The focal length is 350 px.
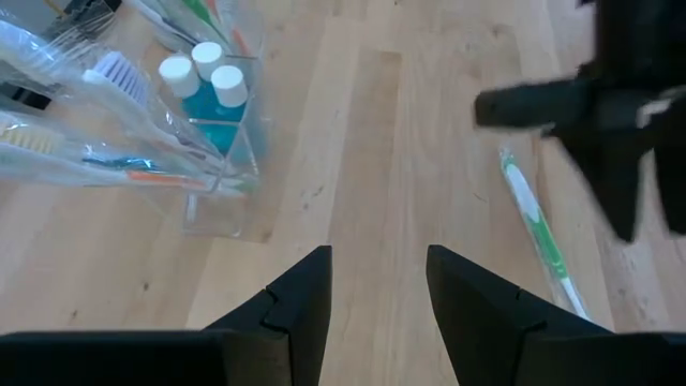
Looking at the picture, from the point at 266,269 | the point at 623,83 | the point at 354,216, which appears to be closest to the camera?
the point at 623,83

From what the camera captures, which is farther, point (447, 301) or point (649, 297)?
point (649, 297)

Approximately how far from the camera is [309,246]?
289 millimetres

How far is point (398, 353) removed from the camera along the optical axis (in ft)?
0.83

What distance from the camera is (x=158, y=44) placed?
385 mm

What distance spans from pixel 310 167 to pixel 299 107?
7.3cm

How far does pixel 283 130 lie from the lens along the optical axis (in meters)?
0.34

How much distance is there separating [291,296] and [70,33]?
0.46 meters

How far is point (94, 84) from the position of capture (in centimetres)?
12.8

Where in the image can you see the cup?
(204,139)

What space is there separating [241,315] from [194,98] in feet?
0.76

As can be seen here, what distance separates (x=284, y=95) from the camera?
0.36 m

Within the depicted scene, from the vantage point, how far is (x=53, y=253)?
275mm

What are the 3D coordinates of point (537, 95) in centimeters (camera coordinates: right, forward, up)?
(9.0, 16.1, 4.7)

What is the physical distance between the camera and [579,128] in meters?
0.17

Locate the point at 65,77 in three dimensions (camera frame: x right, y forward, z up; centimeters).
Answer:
(-10.6, 12.9, 4.5)

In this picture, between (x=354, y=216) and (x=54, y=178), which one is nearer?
(x=54, y=178)

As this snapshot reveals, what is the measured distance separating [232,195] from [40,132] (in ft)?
0.53
